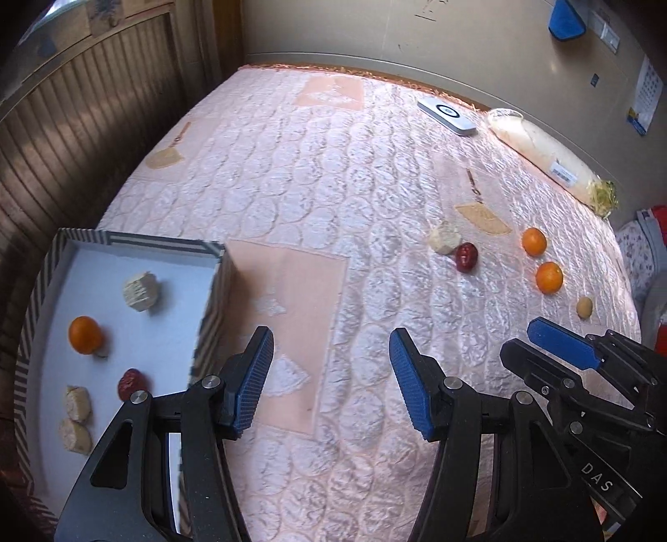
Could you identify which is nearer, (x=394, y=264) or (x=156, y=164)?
(x=394, y=264)

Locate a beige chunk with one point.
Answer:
[141,290]

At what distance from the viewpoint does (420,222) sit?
22.8 cm

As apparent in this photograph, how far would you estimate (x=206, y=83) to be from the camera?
1.503 ft

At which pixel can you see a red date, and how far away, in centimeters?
(131,382), 12.9 centimeters

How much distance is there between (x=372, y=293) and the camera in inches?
7.58

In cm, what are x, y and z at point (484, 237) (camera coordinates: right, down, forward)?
(16.1, -3.7, 23.1)

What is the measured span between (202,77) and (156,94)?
0.17 meters

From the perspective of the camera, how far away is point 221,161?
0.823 feet

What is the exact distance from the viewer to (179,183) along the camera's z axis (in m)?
0.23

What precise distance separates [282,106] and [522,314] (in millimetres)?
398

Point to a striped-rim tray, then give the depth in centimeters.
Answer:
(211, 298), 14.5 centimeters

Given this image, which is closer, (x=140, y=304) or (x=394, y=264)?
(x=140, y=304)

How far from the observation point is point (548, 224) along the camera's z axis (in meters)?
0.26

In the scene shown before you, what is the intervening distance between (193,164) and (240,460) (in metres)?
0.29

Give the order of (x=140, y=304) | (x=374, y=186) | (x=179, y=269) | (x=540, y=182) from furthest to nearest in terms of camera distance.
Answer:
(x=540, y=182) > (x=374, y=186) > (x=179, y=269) > (x=140, y=304)

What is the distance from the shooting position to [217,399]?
70 millimetres

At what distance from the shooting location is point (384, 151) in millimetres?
273

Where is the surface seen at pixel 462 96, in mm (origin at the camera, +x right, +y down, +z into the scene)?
(299, -394, 419)

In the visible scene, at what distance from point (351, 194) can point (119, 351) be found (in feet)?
0.83
